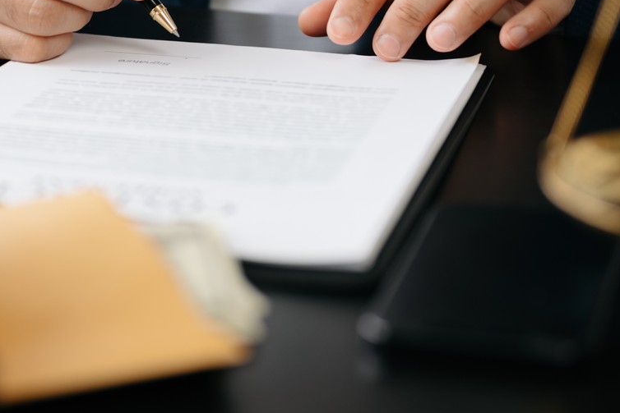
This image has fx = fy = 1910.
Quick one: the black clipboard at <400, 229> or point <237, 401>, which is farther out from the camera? black clipboard at <400, 229>
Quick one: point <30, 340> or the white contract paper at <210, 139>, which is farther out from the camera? white contract paper at <210, 139>
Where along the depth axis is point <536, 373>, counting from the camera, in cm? 58.7
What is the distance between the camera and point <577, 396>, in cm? 57.6
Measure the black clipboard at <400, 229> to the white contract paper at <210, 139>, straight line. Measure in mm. 114
